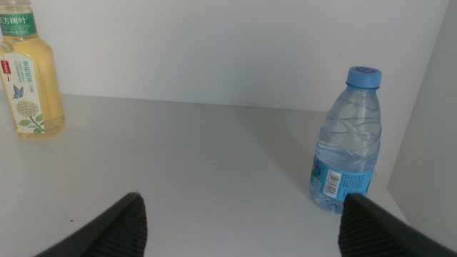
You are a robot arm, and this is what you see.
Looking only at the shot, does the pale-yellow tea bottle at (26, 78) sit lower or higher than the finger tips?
higher

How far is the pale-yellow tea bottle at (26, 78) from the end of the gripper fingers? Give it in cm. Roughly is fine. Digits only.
44

